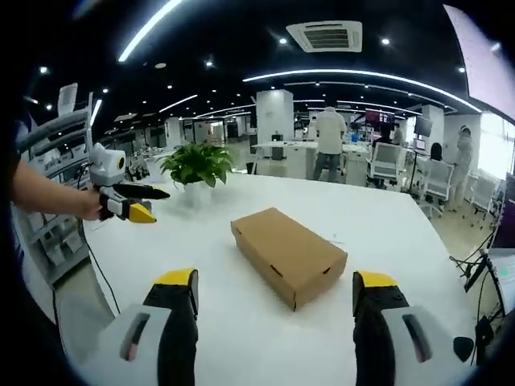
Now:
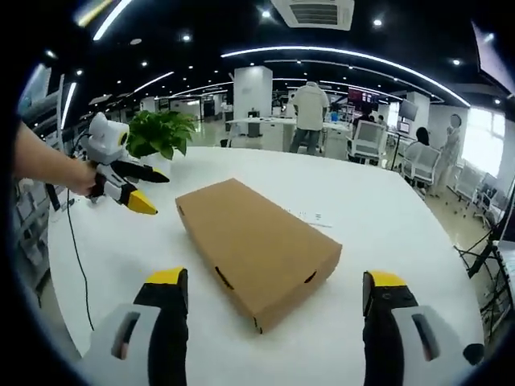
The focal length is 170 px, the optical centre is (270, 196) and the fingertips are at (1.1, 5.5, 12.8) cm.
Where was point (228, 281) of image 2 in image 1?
[279, 271]
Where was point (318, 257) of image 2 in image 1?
[330, 259]
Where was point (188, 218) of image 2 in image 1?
[245, 236]
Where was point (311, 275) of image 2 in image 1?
[326, 269]
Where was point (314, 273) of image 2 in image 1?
[328, 268]
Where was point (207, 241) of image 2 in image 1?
[262, 250]
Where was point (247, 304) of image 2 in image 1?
[289, 282]
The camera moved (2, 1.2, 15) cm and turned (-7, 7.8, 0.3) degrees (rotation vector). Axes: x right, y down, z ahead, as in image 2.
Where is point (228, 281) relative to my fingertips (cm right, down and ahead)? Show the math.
Same point in image 1: (279, 271)
Lens distortion: large, but it mostly cancels out here
Corrected for the turn = (279, 271) rotated by (7, -7.8, -0.3) degrees = (256, 247)
Shift in y = 247 − 281 = -34 px
Pixels from centre = 247 − 196 = 51 px
Depth = (focal length × move down − pixels from centre × move ahead) / shift = (170 × 1.2 − 51 × 15) / (-34) = (204 − 765) / (-34) = -561 / (-34) = 16.5 cm
Right of the camera ≈ -4.5 cm
Down from the camera ≈ 9.3 cm
Offset = (right, down, depth) − fingertips = (-4.5, 9.3, 16.5) − (1.1, 5.5, 12.8) = (-5.6, 3.8, 3.7) cm
Between the fingers? no
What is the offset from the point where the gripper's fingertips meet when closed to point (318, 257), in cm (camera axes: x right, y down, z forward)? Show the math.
Same point in image 1: (330, 259)
Lens distortion: too large to triangulate
Estimated depth ≈ 20.2 cm
Right of the camera ≈ 6.1 cm
Down from the camera ≈ 7.9 cm
Offset = (right, down, depth) − fingertips = (6.1, 7.9, 20.2) − (1.1, 5.5, 12.8) = (5.0, 2.4, 7.4) cm
Between the fingers? no
